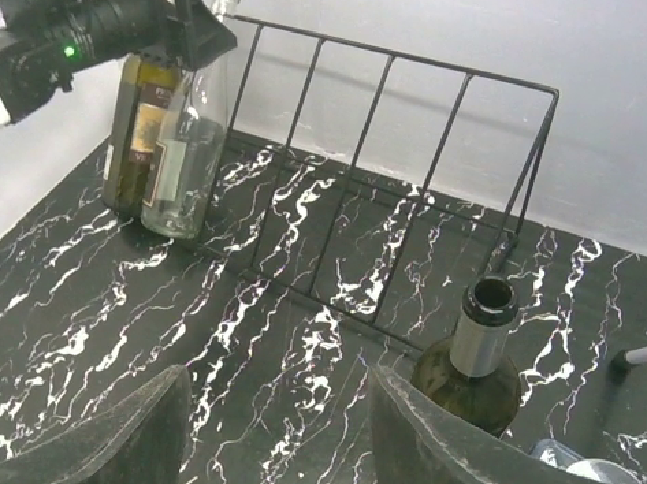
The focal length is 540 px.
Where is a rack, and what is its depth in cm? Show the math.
Position in the image: (508, 227)
Endpoints: (339, 314), (399, 53)
Apparent size = sqrt((399 - 339)**2 + (314 - 53)**2) = 268 px
Real size ~ 30.8 cm
Distance = focal length * real size / apparent size = 540 * 30.8 / 268 = 62.1 cm
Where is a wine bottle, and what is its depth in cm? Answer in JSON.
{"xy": [147, 86], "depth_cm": 65.7}
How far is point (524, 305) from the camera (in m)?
0.600
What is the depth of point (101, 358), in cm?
63.9
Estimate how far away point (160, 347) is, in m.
0.636
